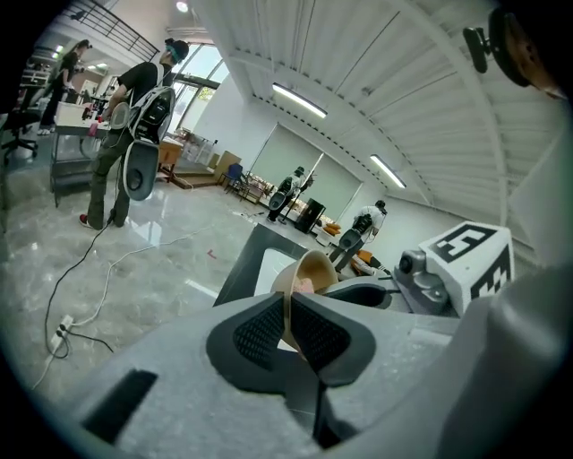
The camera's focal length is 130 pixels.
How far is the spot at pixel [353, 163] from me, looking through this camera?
Depth: 3.956 metres.
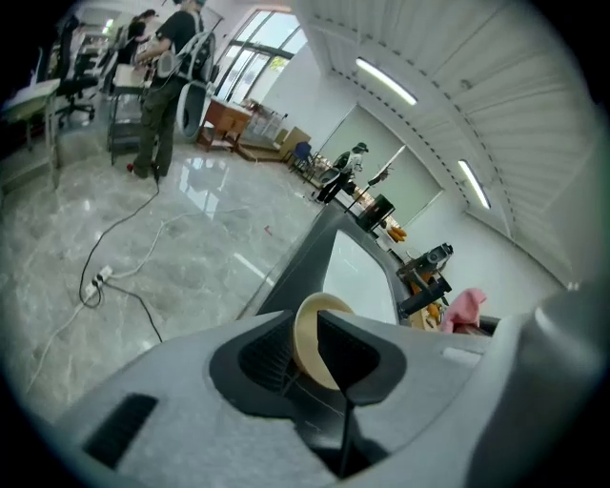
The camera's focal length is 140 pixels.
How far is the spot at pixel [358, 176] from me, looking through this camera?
Depth: 3.717 metres.
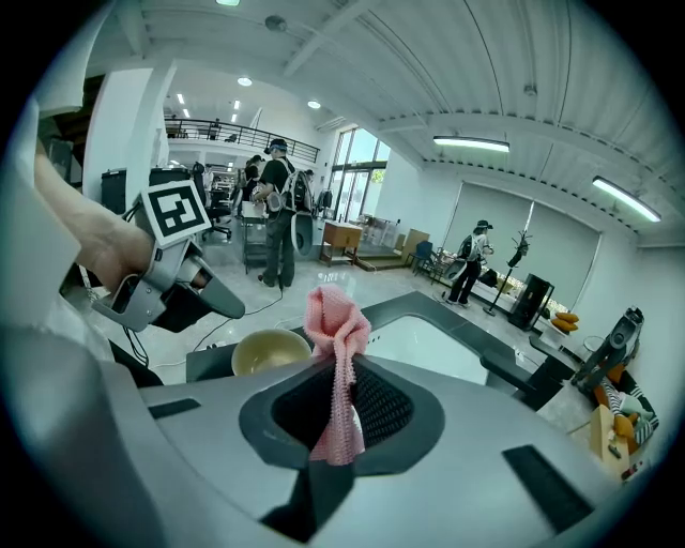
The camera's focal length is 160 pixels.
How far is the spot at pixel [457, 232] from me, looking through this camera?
Depth: 3.447 metres.
